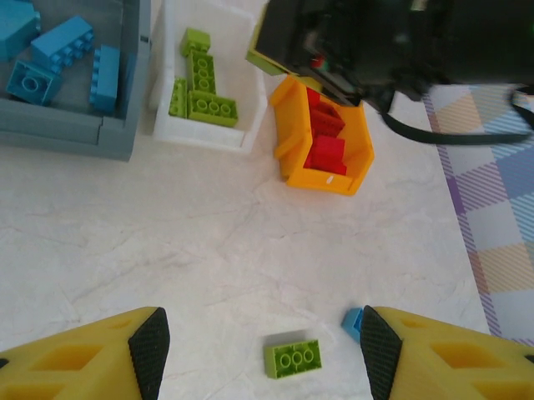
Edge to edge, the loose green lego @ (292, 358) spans 3 cm.
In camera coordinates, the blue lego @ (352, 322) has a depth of 42 cm.
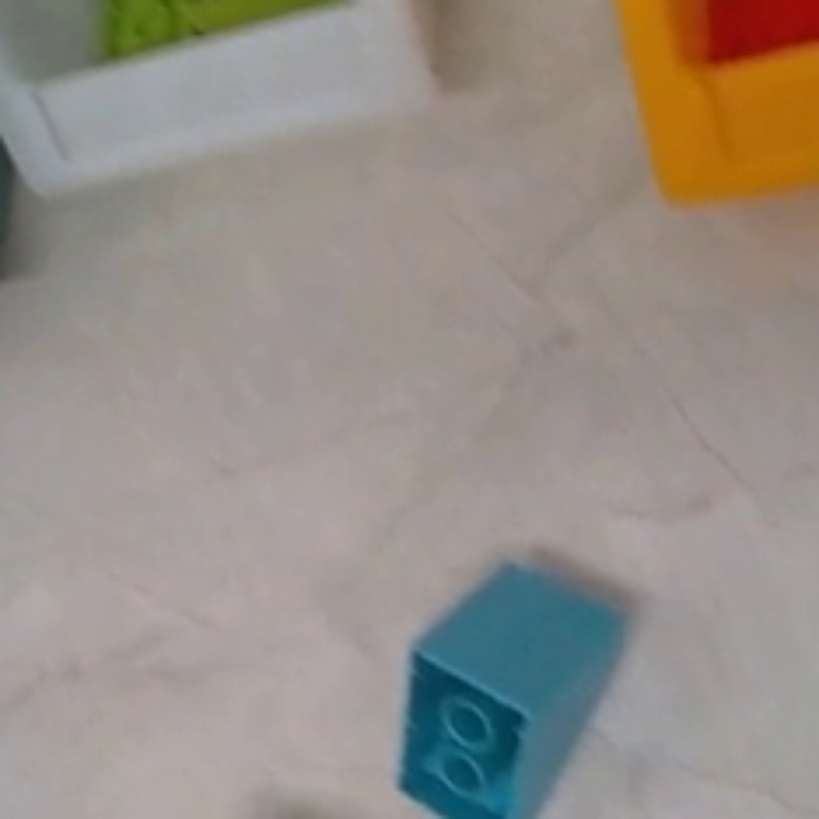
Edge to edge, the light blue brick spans 4 cm.
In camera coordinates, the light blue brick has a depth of 28 cm.
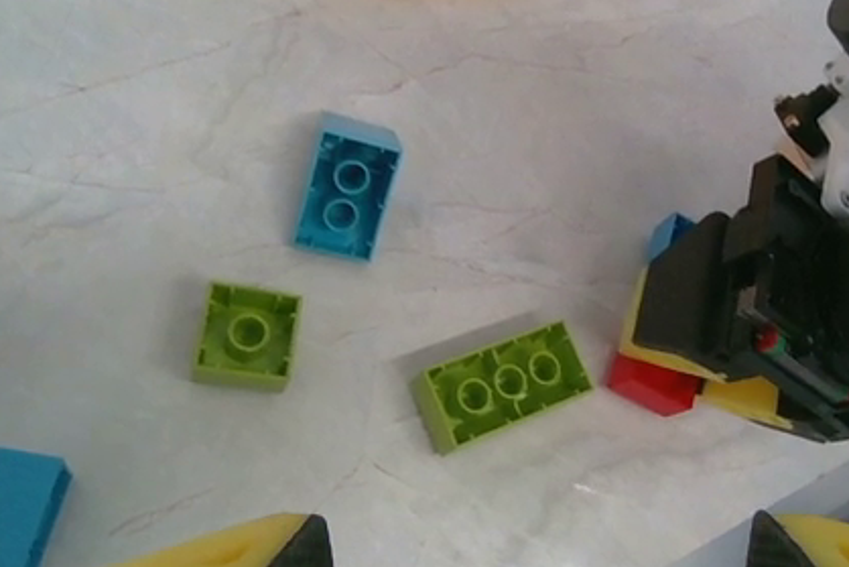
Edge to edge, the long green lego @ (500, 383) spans 3 cm.
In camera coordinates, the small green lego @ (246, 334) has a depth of 28 cm.
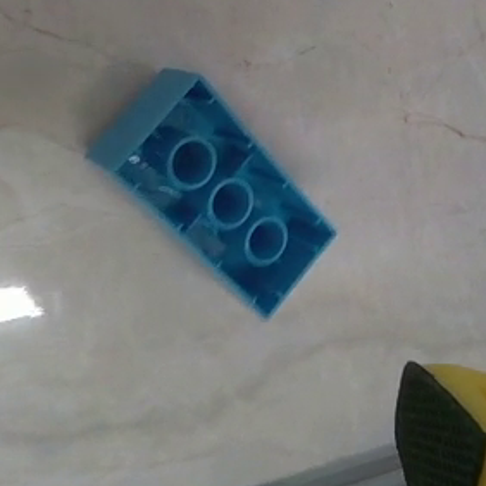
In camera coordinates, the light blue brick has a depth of 17 cm.
